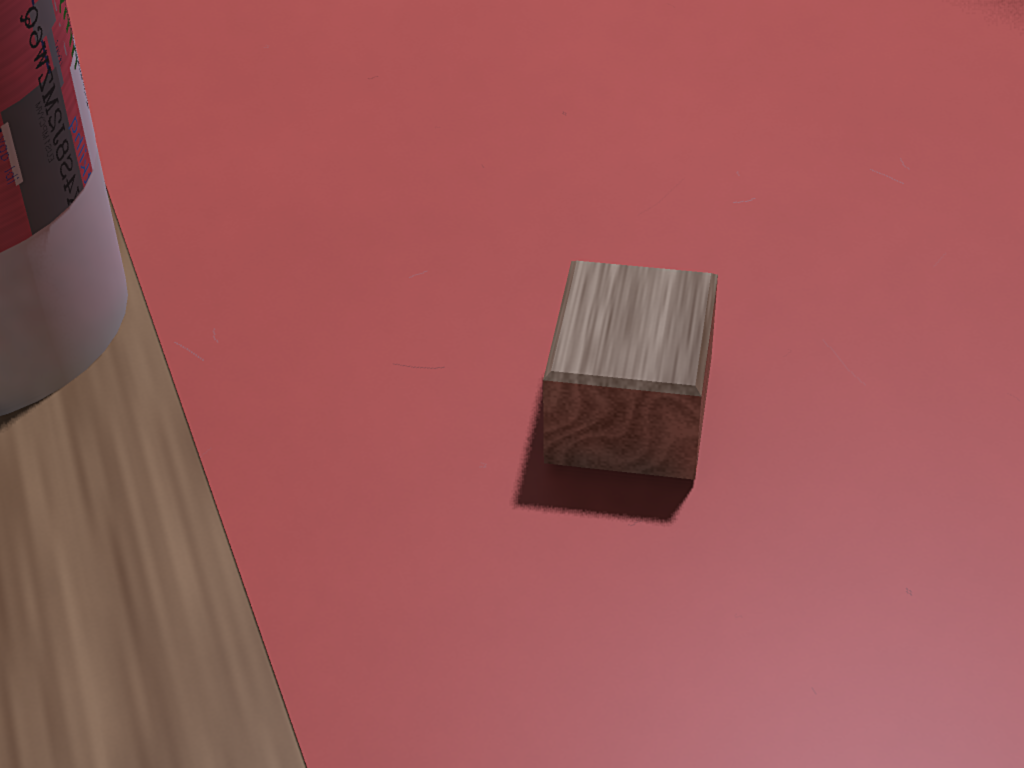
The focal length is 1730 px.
As seen in the photo, which lies farther from the camera: the spot at x=1018, y=247 or the spot at x=14, y=213?
The spot at x=1018, y=247.
As seen in the photo, which lies farther from the camera: the spot at x=116, y=251 or the spot at x=428, y=717?
The spot at x=116, y=251.
As seen in the photo, which lies farther from the camera: the spot at x=959, y=271 or the block at pixel x=629, y=369?
The spot at x=959, y=271.
What's the distance to the spot at x=32, y=283 from the camera position? Answer in m.
0.355 m.
Give the depth of the spot at x=550, y=295 relative to the camera. Answer in m.
0.394 m.
